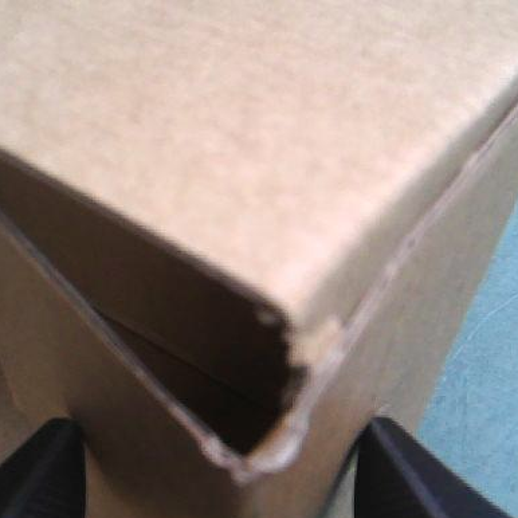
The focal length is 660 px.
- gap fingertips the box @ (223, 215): 6.4 cm
